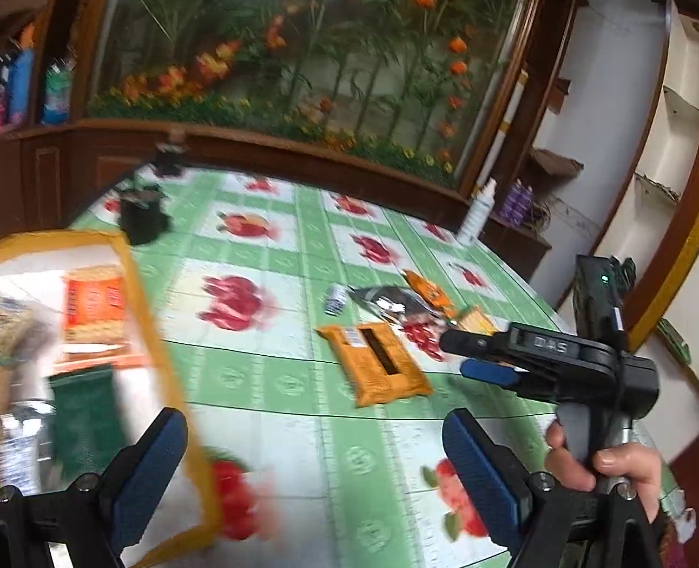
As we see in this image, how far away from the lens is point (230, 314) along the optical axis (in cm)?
30.0

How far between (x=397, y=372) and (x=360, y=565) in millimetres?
168

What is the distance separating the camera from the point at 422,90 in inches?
51.43

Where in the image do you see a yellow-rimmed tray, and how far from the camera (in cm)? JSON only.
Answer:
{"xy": [134, 289], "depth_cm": 22.5}

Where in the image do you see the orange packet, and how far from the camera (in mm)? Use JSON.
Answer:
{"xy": [374, 364], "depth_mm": 284}

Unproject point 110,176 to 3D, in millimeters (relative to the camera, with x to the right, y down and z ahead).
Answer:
(-964, -476, 1065)

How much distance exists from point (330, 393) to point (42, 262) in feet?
1.002

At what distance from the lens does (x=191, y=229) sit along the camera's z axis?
406 mm

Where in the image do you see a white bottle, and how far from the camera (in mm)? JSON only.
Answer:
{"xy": [477, 213], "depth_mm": 732}

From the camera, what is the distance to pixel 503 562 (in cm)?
16.8

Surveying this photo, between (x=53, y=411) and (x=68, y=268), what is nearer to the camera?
(x=53, y=411)

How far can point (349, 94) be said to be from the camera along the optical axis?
4.118 feet

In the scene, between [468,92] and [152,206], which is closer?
[152,206]

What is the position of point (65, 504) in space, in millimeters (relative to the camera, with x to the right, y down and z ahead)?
(-63, 48, 41)

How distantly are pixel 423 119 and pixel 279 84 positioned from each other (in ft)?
2.172

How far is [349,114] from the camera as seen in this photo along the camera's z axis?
1303mm

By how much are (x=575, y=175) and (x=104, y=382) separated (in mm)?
2069

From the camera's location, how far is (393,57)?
1.191 meters

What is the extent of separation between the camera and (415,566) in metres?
0.157

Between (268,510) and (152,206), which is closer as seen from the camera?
(268,510)
